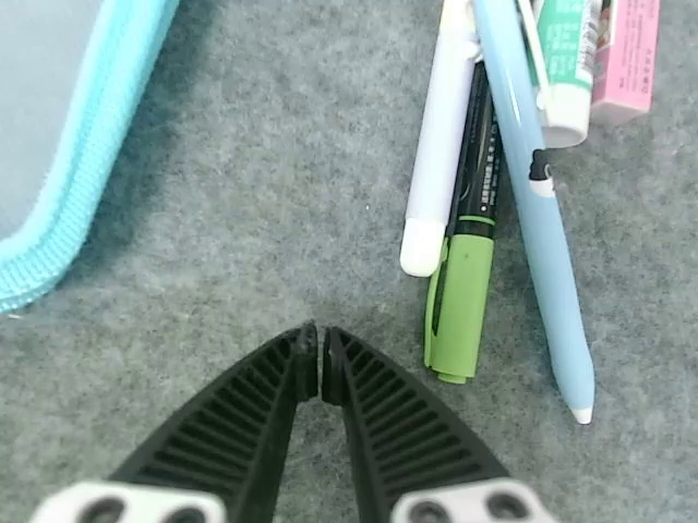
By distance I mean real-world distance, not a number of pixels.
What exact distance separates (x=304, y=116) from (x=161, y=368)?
0.260 ft

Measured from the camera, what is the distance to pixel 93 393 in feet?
0.412

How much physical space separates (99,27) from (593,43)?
0.130 m

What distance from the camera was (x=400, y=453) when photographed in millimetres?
87

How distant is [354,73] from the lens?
0.473ft

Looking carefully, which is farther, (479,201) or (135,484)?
(479,201)

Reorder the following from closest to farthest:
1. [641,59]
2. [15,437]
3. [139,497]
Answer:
[139,497] < [15,437] < [641,59]

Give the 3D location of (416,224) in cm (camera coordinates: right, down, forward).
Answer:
(1.6, -1.0, 13.5)

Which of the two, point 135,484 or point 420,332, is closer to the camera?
point 135,484

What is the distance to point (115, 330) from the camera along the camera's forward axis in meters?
0.127

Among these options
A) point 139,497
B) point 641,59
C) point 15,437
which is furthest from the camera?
point 641,59

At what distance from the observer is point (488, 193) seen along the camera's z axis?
0.447 feet

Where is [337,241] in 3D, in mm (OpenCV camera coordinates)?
(-6, -6, 140)

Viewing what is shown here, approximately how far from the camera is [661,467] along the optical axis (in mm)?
155

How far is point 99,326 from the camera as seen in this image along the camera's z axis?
0.416ft

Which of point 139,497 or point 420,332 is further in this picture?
point 420,332

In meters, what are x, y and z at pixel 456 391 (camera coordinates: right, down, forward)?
(0.028, 0.038, 0.143)

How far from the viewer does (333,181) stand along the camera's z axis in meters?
0.141

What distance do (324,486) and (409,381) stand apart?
50 mm

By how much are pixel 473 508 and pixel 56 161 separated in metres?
0.113

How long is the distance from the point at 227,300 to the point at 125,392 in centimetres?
3.4

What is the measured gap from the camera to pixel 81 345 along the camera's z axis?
0.126 metres

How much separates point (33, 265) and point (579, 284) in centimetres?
14.8
